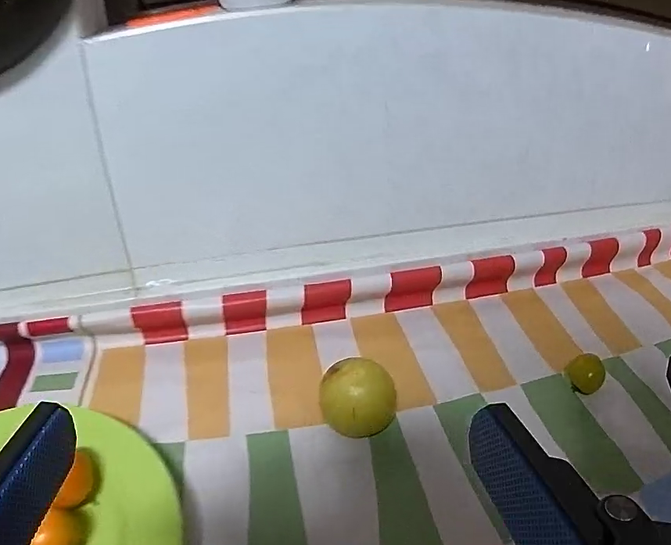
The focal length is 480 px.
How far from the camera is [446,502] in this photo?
9.81 inches

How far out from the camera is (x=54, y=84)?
280 millimetres

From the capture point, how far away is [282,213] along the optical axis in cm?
37.3

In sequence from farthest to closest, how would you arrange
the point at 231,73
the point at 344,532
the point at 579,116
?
the point at 579,116, the point at 231,73, the point at 344,532

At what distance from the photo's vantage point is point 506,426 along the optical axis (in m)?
0.10

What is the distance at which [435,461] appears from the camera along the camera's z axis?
0.904 feet

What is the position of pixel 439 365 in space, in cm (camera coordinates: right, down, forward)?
(7.8, 6.9, 35.0)

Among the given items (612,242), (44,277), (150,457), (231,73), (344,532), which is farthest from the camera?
(612,242)

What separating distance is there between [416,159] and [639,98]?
0.837 feet

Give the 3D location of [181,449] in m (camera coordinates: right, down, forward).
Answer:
(-0.097, 0.116, 0.285)

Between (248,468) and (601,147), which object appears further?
(601,147)

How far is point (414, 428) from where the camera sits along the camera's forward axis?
29.9 centimetres

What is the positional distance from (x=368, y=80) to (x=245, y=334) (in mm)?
223

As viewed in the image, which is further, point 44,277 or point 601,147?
point 601,147

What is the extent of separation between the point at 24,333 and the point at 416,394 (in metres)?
0.32

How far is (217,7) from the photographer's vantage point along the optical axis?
32.0 cm

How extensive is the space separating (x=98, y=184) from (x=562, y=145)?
0.40 m

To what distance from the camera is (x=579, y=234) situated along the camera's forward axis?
433 mm

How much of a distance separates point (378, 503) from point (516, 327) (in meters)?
0.20

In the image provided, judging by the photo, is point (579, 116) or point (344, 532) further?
point (579, 116)

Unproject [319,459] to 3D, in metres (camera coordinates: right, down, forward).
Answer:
(-0.008, 0.115, 0.281)

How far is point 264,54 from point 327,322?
0.715 ft

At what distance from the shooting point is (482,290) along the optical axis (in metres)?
0.42
